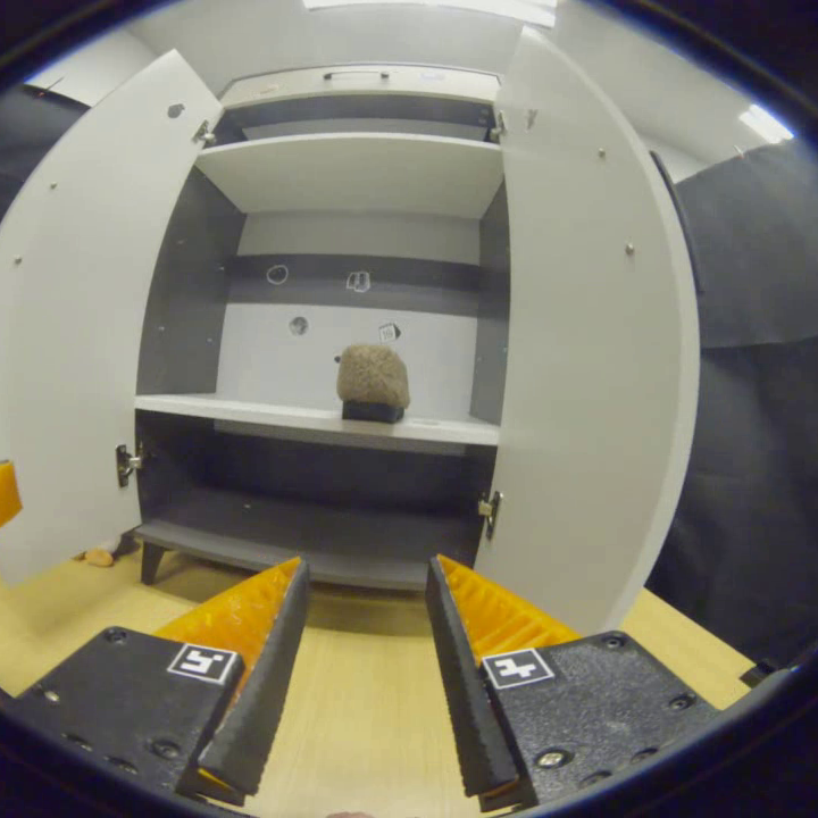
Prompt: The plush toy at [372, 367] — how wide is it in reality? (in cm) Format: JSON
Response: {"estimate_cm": 6.7}

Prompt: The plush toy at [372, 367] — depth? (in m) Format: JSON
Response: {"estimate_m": 0.331}

